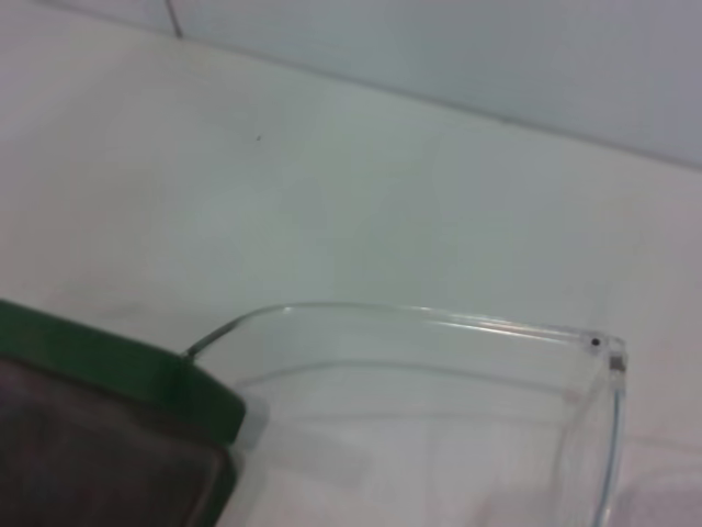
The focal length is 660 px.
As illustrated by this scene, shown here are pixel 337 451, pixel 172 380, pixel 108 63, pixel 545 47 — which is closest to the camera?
pixel 172 380

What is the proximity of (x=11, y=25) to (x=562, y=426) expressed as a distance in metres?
0.474

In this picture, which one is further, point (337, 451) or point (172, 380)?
point (337, 451)

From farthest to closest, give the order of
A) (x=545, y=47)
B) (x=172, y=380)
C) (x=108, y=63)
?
(x=108, y=63) → (x=545, y=47) → (x=172, y=380)

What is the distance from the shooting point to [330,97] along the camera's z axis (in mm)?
392

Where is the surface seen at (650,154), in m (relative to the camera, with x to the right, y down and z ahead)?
(0.146, -0.055, 0.335)

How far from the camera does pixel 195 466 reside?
0.242m

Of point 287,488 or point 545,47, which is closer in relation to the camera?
point 287,488

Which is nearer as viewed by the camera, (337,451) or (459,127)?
(337,451)

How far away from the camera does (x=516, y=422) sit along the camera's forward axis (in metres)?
0.248

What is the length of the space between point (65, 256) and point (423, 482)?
210mm

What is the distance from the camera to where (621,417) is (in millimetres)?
245

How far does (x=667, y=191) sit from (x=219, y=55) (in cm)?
28.0

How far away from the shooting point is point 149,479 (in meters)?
0.242

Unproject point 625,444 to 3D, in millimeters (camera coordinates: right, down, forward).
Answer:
(95, 64, 239)

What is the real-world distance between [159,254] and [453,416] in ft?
0.540

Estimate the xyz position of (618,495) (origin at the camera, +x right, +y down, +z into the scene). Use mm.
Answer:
(88, 78, 227)

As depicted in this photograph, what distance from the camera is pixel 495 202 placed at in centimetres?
32.3

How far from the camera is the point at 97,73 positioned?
0.437 metres

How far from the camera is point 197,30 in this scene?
44.0 cm

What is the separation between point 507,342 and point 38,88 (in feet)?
1.134

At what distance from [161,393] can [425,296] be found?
0.434ft

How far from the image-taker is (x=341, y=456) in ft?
0.809
